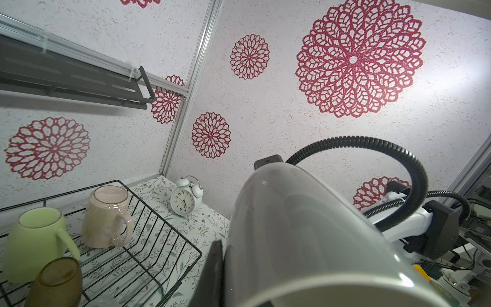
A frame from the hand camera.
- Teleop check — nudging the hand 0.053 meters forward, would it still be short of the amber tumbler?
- Yes
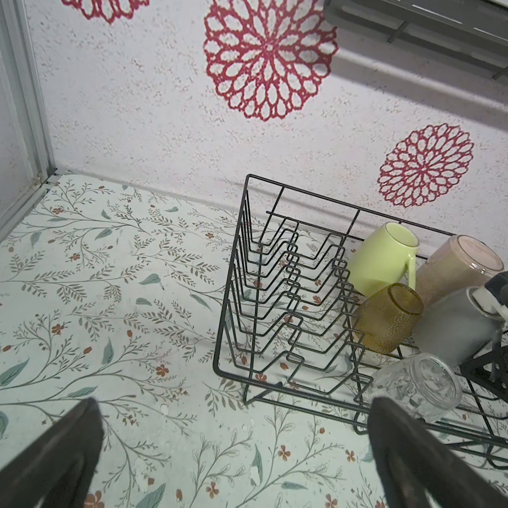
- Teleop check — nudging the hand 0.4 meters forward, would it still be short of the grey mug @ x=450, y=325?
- No
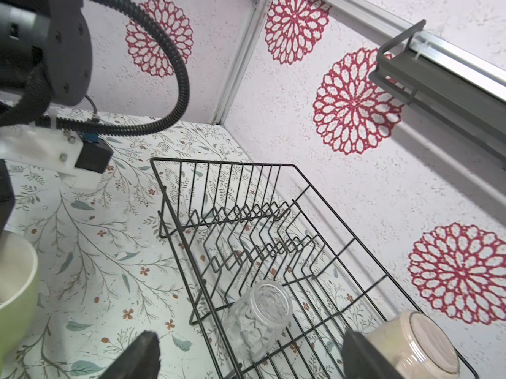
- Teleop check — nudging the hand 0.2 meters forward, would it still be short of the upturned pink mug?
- No
